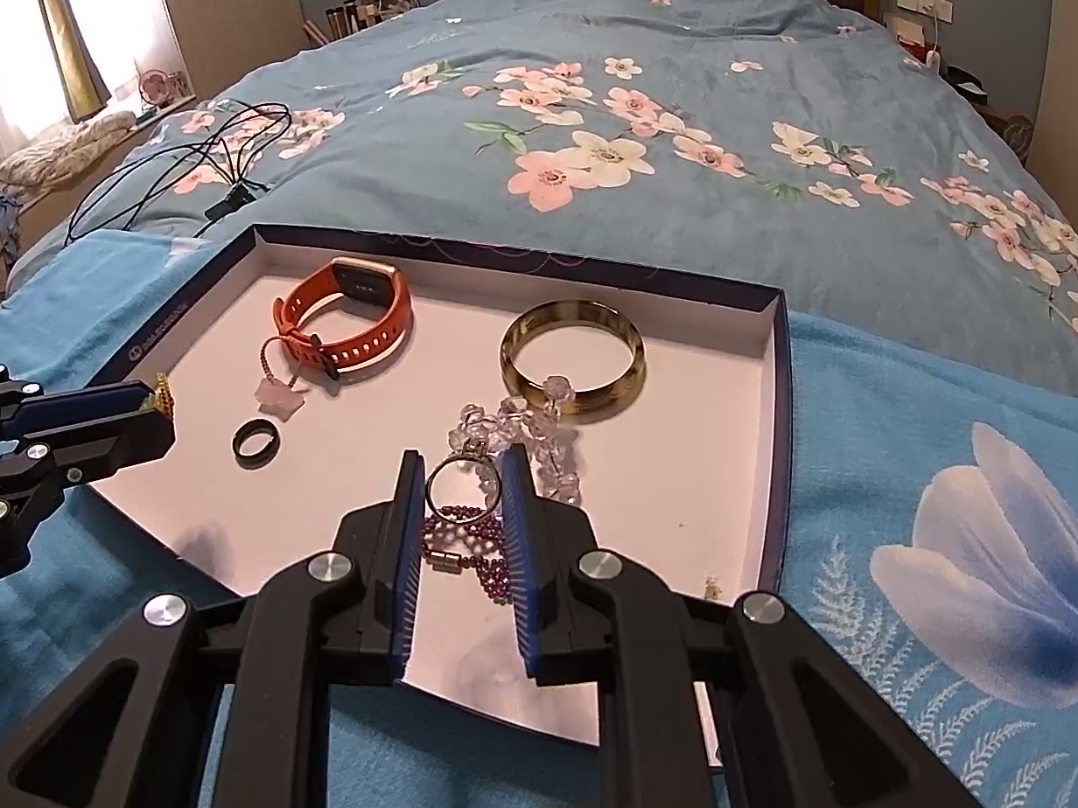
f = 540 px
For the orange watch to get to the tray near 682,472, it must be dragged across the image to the right.
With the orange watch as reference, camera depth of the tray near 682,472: closer.
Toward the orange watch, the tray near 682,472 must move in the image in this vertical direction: up.
